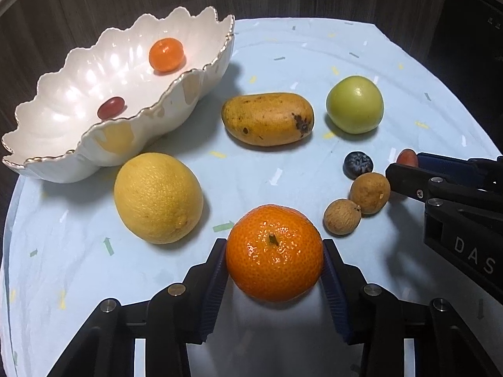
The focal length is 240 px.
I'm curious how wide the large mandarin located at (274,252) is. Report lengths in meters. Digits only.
0.043
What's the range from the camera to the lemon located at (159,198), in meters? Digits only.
0.113
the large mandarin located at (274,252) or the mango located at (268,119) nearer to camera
large mandarin
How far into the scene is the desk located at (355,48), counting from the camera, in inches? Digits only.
11.2
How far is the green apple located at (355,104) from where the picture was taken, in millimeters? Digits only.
165
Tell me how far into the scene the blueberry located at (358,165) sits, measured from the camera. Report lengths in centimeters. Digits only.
16.2
